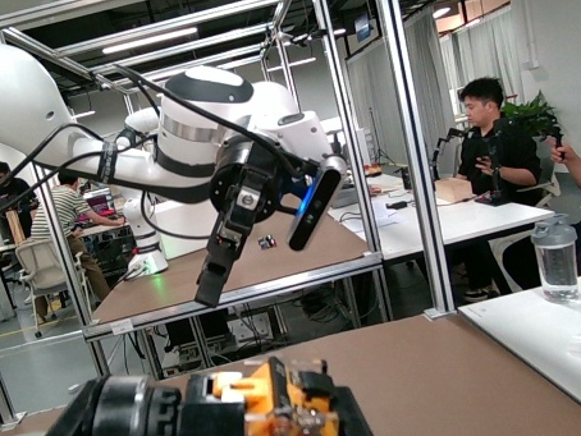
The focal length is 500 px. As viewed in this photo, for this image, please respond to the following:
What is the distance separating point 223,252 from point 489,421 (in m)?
0.596

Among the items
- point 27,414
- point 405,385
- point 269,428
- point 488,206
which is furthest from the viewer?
point 488,206

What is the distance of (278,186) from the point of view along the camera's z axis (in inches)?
19.95

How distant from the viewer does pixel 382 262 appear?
194.0 centimetres

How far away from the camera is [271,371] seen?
5.48 inches

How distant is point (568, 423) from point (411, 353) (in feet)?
1.187

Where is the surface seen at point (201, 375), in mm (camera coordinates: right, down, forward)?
(-26, 45, 140)

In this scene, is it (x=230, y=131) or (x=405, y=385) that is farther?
(x=405, y=385)

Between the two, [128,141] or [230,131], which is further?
[128,141]

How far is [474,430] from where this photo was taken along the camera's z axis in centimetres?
82.8

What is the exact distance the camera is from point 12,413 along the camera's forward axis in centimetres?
115.7

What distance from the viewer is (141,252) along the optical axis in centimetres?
242.6

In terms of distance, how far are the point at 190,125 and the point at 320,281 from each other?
142.4 cm

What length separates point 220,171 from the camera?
0.500 m

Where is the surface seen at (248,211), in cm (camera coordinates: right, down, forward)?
(-4.3, -0.6, 50.0)

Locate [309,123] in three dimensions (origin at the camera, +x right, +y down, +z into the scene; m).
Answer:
(0.018, -0.097, 0.513)

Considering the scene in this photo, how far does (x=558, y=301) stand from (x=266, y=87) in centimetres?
100.7

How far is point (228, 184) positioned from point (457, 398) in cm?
66.9

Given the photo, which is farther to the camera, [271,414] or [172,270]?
[172,270]

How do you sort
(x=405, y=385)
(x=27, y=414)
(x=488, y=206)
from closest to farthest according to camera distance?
1. (x=405, y=385)
2. (x=27, y=414)
3. (x=488, y=206)

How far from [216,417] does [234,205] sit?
378 mm

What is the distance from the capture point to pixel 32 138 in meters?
0.501

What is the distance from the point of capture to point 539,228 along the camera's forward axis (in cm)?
124.7
